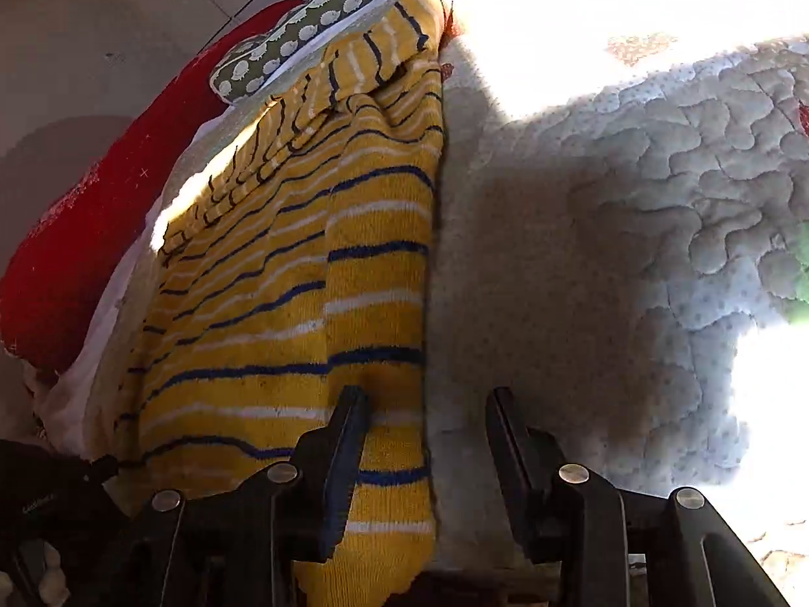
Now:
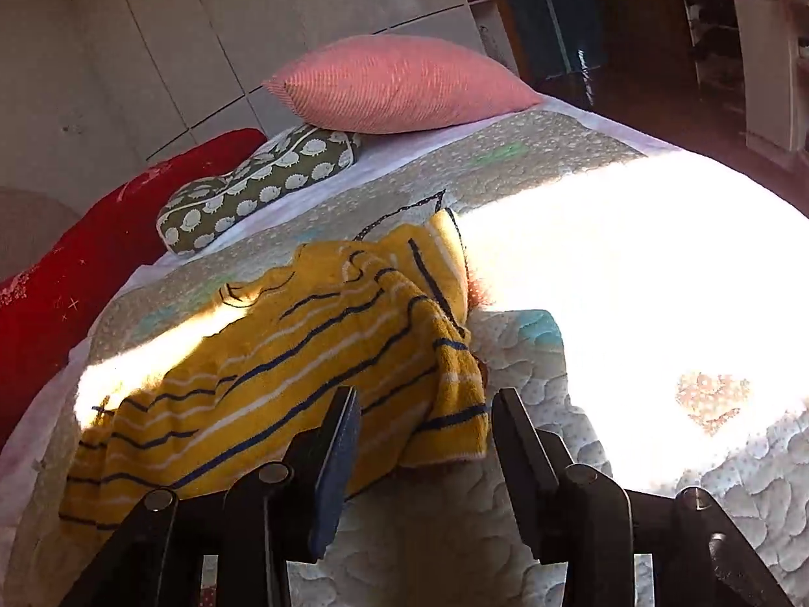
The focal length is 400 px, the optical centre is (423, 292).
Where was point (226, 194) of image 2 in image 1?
[268, 41]
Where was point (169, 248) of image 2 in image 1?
[225, 100]
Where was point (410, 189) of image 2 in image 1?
out of view
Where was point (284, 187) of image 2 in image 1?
[320, 24]
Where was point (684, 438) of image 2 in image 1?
[605, 69]
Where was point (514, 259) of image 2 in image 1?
[487, 4]
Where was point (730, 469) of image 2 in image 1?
[650, 85]
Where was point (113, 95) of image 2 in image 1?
[148, 11]
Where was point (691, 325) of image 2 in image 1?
[625, 10]
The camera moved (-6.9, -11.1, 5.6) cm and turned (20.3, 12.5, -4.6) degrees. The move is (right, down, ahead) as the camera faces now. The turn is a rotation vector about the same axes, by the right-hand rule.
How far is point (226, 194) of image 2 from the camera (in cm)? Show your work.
Match in image 1: (268, 41)
Lens distortion: too large to triangulate
Estimated depth ≈ 63.7 cm
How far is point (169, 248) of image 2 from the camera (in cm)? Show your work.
Match in image 1: (225, 100)
Lens distortion: too large to triangulate
Estimated depth ≈ 63.4 cm
